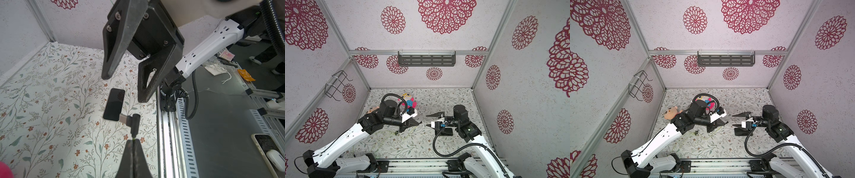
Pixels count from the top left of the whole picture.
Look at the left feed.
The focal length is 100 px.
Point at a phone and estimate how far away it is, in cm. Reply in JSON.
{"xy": [113, 104], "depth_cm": 43.8}
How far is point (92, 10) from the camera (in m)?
0.559
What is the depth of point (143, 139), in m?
0.371
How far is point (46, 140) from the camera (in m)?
0.347
